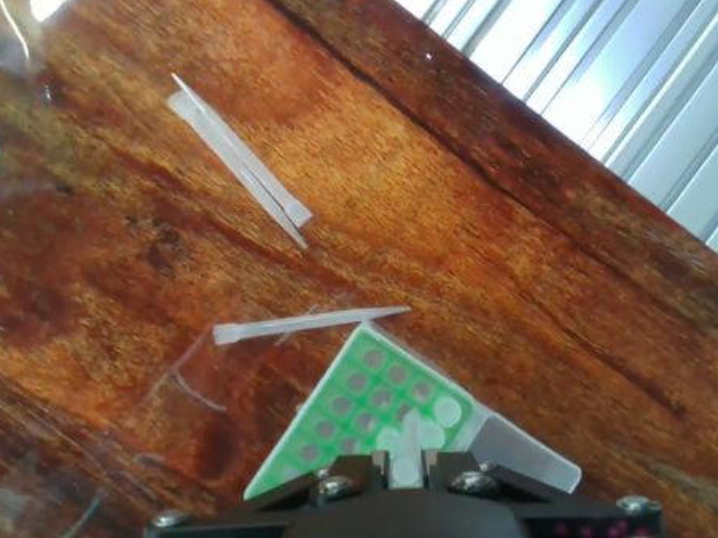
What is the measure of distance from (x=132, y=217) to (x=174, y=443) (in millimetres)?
176

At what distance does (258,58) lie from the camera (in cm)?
56.6

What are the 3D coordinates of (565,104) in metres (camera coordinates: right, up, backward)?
(0.165, 0.131, -0.562)

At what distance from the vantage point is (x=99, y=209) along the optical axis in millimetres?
568

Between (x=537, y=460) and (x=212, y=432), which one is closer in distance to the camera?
(x=537, y=460)

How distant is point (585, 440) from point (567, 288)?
0.121 metres

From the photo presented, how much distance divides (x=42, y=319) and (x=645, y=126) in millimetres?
492

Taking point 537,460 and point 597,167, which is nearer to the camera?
point 537,460

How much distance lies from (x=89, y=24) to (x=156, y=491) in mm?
359

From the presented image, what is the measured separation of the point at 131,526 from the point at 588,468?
0.356m

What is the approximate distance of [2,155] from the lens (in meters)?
0.570

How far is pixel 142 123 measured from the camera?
1.863ft

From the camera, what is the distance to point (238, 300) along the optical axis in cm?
56.6

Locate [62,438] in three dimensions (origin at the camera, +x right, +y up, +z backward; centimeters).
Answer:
(-22.3, -12.8, -56.8)

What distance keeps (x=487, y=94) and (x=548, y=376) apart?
0.229m

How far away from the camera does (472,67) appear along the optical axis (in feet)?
1.846

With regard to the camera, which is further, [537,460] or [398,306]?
[398,306]

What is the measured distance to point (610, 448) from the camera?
0.561 m

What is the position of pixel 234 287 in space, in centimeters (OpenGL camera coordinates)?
(-9.6, -1.4, -56.6)

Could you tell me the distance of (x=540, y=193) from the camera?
562 mm

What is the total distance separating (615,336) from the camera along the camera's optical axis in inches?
22.07
